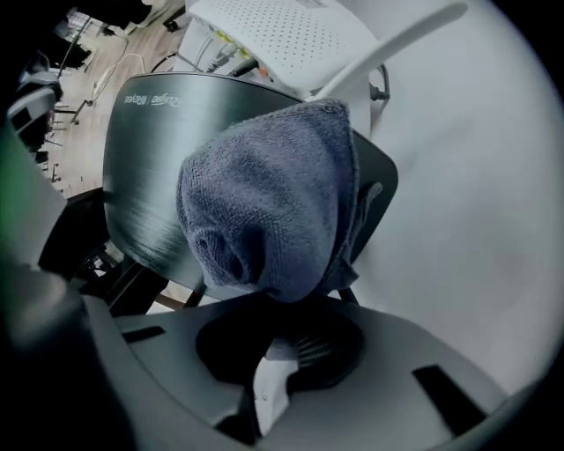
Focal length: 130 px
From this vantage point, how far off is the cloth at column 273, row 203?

Approx. 6.9 cm.

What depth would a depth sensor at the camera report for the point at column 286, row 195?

Approx. 6.9 cm.

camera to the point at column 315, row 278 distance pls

Approx. 8.2 cm.

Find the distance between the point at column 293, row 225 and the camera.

Approx. 7.2 cm.

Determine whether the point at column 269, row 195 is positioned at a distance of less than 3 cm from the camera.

No.

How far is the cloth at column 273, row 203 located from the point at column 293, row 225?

Approx. 1.6 cm.

